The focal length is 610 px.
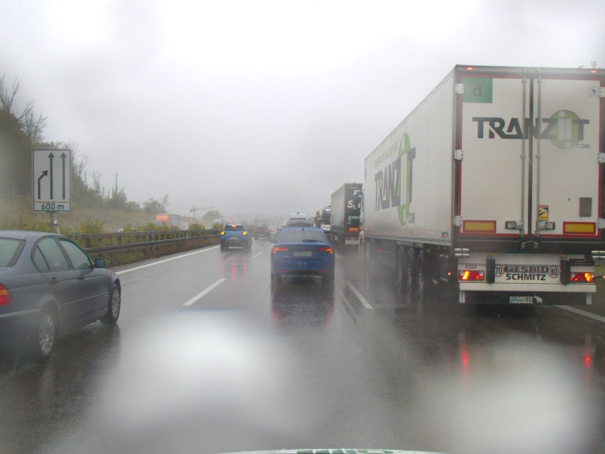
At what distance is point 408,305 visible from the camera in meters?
10.1

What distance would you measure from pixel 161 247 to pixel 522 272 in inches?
985

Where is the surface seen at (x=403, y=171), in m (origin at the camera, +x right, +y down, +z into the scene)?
(1.69, -0.88, 10.18)

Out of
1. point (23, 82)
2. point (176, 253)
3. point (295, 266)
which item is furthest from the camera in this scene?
point (176, 253)

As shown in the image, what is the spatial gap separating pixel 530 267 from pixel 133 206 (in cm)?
1473

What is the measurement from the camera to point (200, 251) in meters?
35.8

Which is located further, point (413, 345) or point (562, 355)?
point (413, 345)

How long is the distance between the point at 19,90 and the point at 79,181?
3.31 meters

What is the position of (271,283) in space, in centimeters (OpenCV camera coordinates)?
(-80, 138, 1571)

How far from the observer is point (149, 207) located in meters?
21.3

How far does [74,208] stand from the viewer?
20.5 meters

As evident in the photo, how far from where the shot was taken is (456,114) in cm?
995

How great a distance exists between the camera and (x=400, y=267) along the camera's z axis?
1011cm

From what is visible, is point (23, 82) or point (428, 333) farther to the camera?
point (23, 82)

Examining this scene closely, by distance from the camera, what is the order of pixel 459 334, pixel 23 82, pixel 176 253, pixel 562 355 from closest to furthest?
pixel 562 355 → pixel 459 334 → pixel 23 82 → pixel 176 253

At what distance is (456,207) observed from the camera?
33.0 ft

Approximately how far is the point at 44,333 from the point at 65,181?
1505 cm

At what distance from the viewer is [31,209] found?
2029cm

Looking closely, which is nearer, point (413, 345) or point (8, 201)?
point (413, 345)

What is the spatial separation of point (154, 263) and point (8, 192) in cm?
620

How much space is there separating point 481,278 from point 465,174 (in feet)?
5.45

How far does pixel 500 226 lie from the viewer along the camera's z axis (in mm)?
9944

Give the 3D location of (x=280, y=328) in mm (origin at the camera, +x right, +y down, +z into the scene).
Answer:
(-560, 2466, 15619)
